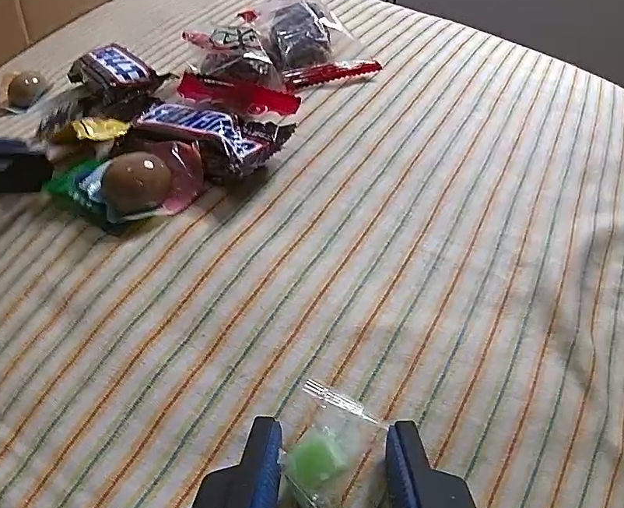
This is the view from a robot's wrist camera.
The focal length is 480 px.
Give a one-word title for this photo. Sweets
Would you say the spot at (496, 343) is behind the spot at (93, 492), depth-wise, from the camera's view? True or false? True
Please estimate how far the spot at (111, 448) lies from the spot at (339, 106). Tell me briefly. Roughly 7.1 inches in a straight line.
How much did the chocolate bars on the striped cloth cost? The photo doesn't show any price, so I can't tell what they cost.
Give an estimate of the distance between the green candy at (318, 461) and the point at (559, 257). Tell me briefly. About 4.7 inches.
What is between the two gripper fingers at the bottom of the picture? It is a small pale green piece that looks like candy, in a clear plastic wrapper.
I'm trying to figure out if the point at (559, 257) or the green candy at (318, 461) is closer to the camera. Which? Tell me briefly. Should be the green candy.
